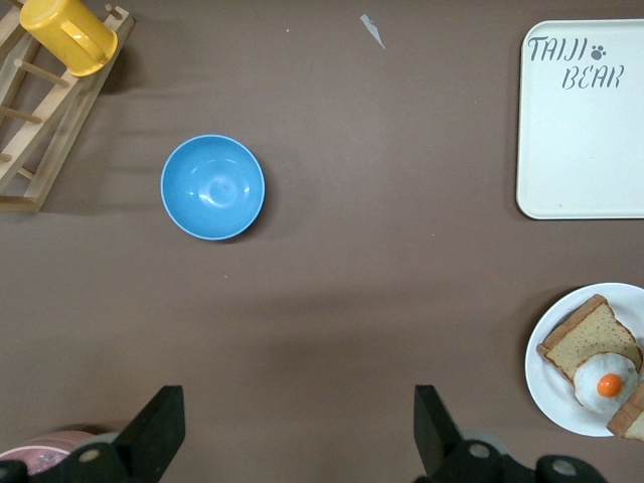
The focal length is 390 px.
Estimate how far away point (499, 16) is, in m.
0.530
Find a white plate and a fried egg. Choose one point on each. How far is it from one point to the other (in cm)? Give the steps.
White plate: at (580, 170), depth ≈ 54.4 cm
Fried egg: at (605, 379), depth ≈ 52.9 cm
Gap across the image ≈ 29.1 cm
Depth gap = 54.4 − 52.9 = 1.5 cm
Straight-line distance = √(gap across the image² + depth gap²) = √(29.1² + 1.5²) = 29.1 cm
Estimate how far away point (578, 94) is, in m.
0.535
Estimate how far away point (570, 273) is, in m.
0.557
